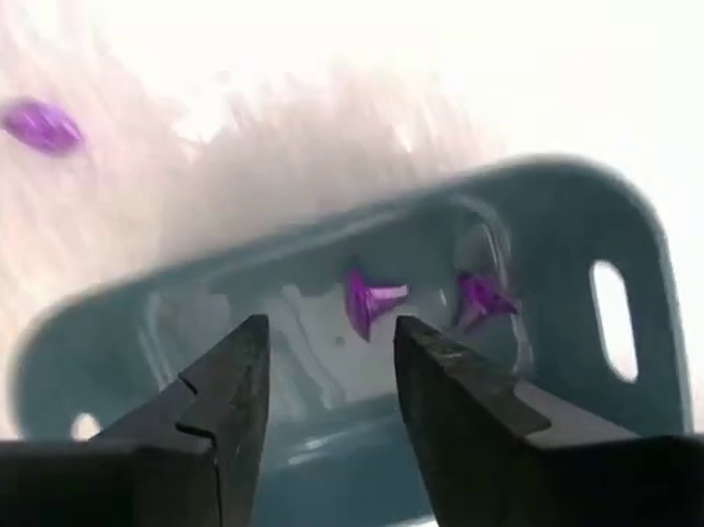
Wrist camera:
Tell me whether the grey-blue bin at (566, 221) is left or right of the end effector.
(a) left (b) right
(b)
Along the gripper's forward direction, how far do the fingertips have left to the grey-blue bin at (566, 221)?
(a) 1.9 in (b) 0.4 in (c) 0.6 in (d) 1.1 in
(d)
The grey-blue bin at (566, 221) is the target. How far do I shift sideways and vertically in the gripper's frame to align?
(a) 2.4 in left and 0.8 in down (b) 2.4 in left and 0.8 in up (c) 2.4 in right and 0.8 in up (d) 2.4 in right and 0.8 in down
(c)
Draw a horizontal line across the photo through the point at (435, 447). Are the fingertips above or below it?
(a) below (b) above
(b)
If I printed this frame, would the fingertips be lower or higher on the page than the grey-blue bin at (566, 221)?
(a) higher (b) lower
(b)
